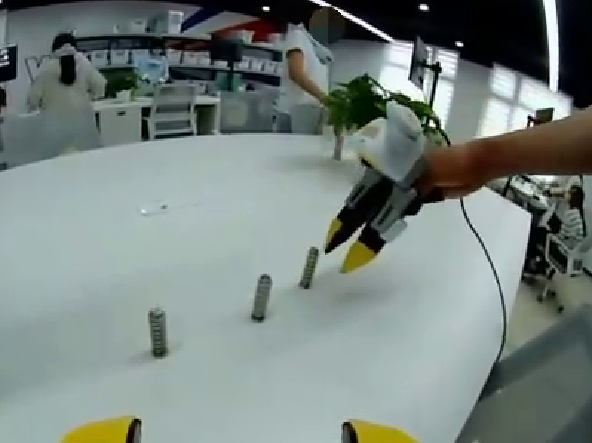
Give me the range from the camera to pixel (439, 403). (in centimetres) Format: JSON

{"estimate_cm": 27.2}

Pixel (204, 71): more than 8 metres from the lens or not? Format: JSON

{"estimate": false}

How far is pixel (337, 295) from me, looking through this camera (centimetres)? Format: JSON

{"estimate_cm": 41.1}

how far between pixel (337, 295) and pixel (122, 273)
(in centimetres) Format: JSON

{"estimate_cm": 29.0}

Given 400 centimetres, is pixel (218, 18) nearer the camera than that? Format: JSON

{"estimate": false}

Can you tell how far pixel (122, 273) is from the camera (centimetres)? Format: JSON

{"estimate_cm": 36.3}

